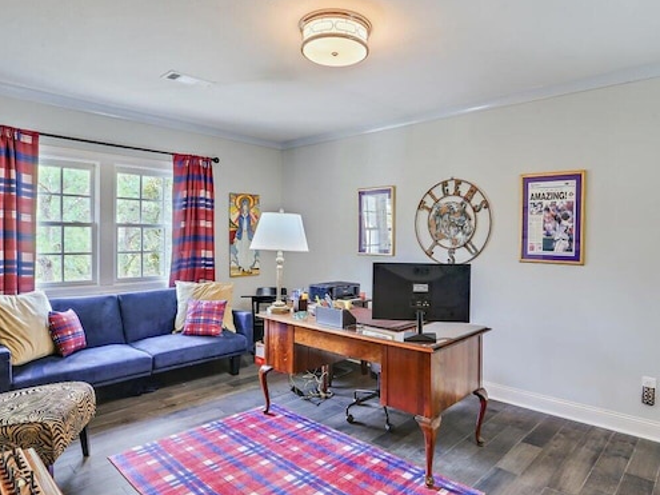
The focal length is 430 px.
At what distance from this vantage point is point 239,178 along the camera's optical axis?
5.00 metres

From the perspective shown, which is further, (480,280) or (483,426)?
(480,280)

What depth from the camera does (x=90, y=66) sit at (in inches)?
120

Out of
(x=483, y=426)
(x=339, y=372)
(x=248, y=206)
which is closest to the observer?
(x=483, y=426)

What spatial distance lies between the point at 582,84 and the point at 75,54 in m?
3.42

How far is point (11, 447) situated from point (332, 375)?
254 centimetres

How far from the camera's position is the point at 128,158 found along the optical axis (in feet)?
13.9

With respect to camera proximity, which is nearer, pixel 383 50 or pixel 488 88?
pixel 383 50

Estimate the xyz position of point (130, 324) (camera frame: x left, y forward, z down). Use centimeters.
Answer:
(179, 399, 70)

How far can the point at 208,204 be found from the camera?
4619 millimetres

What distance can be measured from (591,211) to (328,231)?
2700 millimetres

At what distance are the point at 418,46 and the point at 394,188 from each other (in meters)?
1.76

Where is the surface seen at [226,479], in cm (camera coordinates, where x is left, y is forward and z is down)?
(56, 236, 126)

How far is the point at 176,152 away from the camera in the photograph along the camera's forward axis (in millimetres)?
4522

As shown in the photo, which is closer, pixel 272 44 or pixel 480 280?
pixel 272 44

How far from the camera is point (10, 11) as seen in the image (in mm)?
2343

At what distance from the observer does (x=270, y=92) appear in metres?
3.46

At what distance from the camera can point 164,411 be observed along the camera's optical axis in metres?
3.30

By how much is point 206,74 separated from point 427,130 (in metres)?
1.95

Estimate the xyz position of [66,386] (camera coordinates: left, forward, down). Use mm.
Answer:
(1493, 2540, 790)

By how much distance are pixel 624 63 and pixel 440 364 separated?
7.44 ft

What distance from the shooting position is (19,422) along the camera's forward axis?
2.10m

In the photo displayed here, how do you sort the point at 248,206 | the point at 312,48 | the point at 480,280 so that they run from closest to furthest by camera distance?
1. the point at 312,48
2. the point at 480,280
3. the point at 248,206
